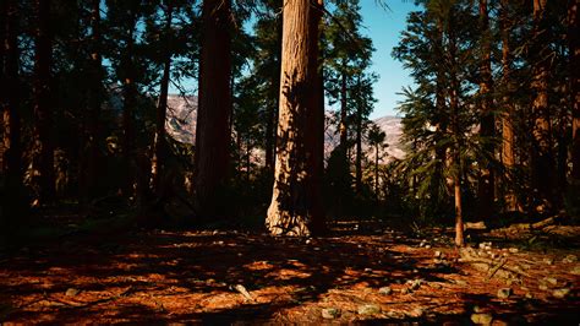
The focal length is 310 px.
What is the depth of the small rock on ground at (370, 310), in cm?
291.6
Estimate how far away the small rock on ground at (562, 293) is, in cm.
343.4
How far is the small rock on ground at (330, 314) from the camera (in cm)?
282.8
